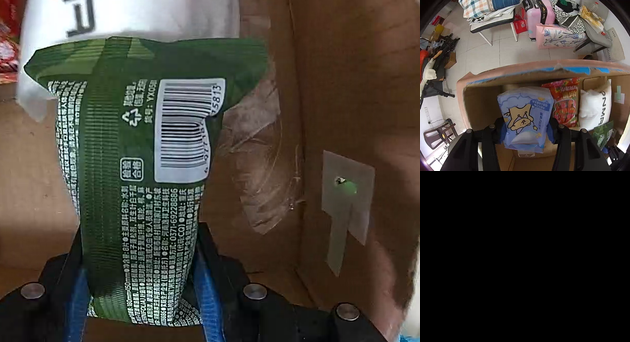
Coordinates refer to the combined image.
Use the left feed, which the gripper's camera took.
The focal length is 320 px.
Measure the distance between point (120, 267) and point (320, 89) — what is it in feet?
0.387

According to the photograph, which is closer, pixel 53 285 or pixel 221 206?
pixel 53 285

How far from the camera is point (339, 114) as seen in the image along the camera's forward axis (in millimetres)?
129

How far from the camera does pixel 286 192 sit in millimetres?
181

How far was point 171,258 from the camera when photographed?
9.1 centimetres

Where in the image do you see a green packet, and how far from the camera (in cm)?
[145, 161], 8.0 cm

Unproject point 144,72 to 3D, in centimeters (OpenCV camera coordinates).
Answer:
(-1.8, -2.8, 8.4)

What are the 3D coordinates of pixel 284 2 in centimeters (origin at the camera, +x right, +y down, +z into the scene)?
(4.7, -9.4, 16.1)

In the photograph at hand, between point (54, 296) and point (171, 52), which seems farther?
point (171, 52)

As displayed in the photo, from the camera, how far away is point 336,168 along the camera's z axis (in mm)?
136

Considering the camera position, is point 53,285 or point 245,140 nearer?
point 53,285

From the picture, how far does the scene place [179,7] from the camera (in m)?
0.109

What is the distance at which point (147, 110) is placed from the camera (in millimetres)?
77

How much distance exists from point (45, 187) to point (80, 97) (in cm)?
12.3

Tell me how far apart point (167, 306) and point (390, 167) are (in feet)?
0.287

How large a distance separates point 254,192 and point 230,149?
2.8 cm

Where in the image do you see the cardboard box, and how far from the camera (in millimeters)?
(360, 89), 109 millimeters

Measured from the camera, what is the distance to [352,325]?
2.73 inches

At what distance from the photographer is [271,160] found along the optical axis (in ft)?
0.581
